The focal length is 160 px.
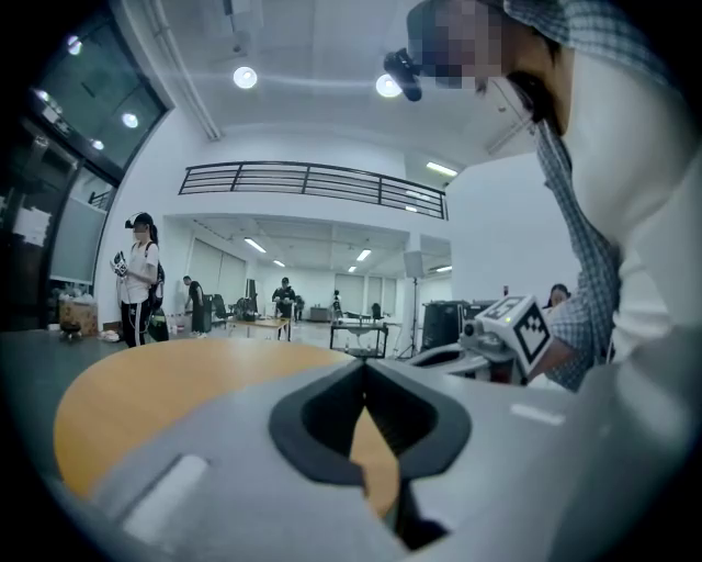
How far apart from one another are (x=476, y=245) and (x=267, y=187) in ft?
11.489

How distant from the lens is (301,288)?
15.544 feet

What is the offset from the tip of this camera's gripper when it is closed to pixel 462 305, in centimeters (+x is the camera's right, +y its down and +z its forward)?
(130.7, 26.7, 167.8)

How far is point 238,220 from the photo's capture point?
8.986ft

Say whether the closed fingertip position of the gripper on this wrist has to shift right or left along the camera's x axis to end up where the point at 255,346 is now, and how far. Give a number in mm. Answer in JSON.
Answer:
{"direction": "left", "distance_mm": 469}

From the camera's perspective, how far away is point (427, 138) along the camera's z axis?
2716mm

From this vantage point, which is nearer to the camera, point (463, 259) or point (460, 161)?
point (463, 259)

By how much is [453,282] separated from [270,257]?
14.914ft

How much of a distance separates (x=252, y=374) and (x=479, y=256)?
273.9 cm

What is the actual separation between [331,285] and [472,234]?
12.414 feet

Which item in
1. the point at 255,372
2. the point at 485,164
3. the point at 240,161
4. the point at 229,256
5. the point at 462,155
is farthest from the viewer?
the point at 229,256

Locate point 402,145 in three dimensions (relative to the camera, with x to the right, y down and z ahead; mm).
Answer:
(1036, -2906, 2928)

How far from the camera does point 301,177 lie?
99.33 inches

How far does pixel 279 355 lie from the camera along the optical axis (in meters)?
0.632

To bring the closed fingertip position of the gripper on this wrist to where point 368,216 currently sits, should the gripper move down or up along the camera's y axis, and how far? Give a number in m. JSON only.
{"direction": "up", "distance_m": 1.017}

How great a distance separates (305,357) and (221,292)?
4.730 meters

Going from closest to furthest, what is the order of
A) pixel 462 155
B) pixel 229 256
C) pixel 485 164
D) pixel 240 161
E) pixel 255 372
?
pixel 255 372 → pixel 485 164 → pixel 240 161 → pixel 462 155 → pixel 229 256

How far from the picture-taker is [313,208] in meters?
2.335

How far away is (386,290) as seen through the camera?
5162 millimetres

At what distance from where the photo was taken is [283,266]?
470.0 cm

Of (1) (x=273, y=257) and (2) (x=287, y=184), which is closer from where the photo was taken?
(2) (x=287, y=184)

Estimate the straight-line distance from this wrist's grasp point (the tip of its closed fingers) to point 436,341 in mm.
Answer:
2131

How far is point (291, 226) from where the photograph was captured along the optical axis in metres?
3.136

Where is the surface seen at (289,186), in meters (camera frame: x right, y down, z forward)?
(-1.100, -1.581, 2.471)

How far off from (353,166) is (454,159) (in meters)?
2.621

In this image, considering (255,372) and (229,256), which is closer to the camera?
(255,372)

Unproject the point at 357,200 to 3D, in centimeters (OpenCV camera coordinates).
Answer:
(4.9, -133.4, 262.4)
